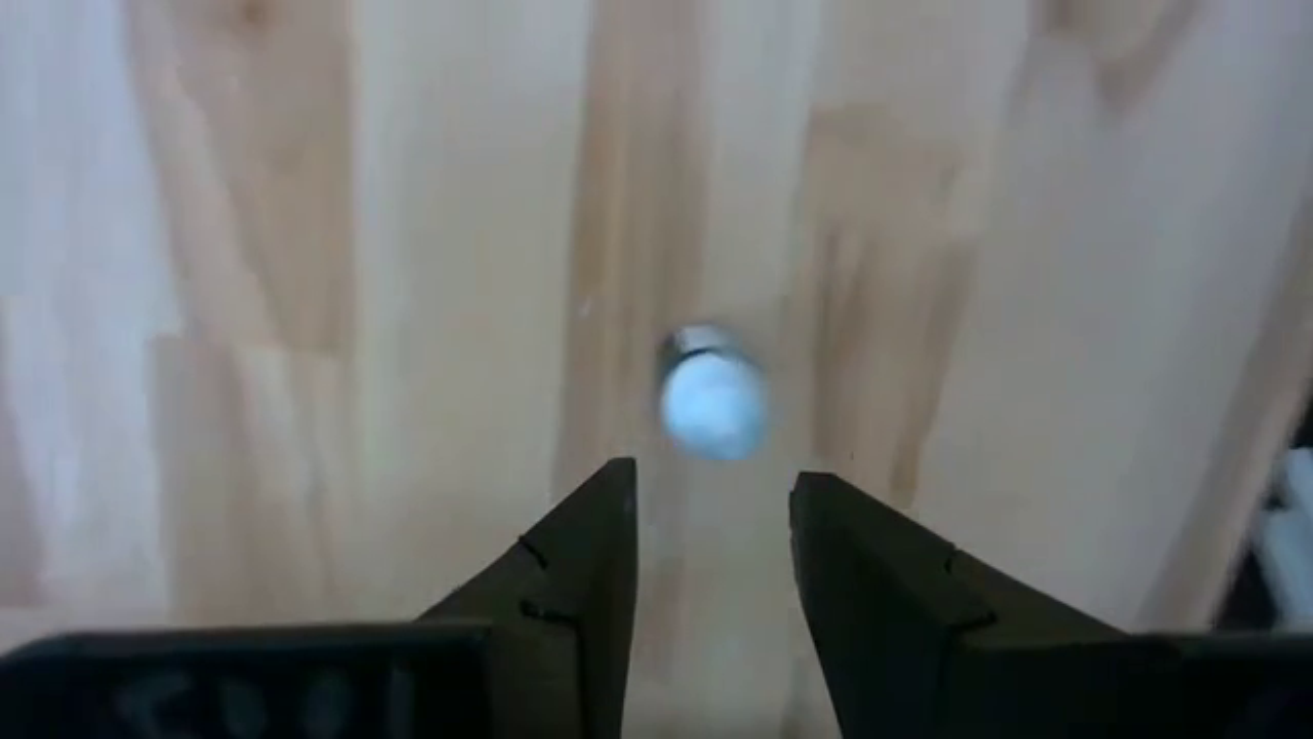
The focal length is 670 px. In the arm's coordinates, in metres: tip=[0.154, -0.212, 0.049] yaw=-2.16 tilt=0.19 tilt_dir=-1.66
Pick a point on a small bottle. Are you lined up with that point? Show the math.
Small bottle: pixel (712, 382)
Where the gripper would land: (689, 435)
Gap right in the image: about 0.005 m
Gap up in the image: about 0.011 m
Image right, in the arm's axes = (cos(yaw), sin(yaw)) = (cos(-2.16), sin(-2.16)) = (-0.556, -0.831)
Image up, in the arm's axes = (-sin(yaw), cos(yaw)) = (0.831, -0.556)
Move = gap right * image right + gap up * image up = 0.005 * (-0.556, -0.831) + 0.011 * (0.831, -0.556) = (0.006, -0.010) m
New position = tip + move = (0.154, -0.212) + (0.006, -0.010) = (0.160, -0.222) m
Length of the move = sqrt(0.006^2 + (-0.010)^2) = 0.012 m
Lined up (within 0.02 m)? 0.012 < 0.02, so yes
